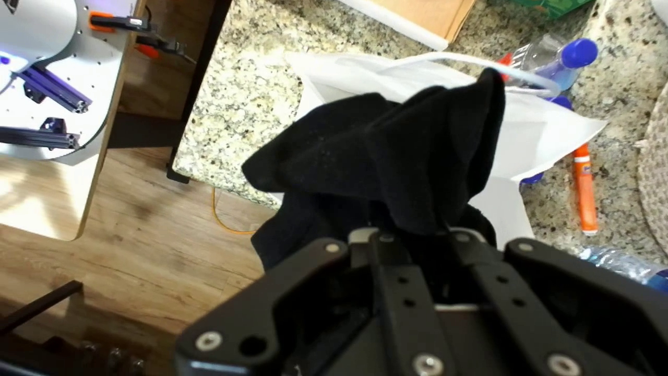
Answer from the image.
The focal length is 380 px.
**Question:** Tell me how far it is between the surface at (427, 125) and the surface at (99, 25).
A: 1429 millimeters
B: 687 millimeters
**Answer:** B

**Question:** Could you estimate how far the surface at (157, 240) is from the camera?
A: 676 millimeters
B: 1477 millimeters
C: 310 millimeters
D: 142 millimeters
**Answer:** B

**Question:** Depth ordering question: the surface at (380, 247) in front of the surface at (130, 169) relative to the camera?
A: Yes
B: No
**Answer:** A

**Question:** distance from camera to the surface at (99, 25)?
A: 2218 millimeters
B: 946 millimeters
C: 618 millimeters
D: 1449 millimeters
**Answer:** C

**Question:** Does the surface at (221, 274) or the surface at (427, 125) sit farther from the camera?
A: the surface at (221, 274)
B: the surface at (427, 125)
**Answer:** A

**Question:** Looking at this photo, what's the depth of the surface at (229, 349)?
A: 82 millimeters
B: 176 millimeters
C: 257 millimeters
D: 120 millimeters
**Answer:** A

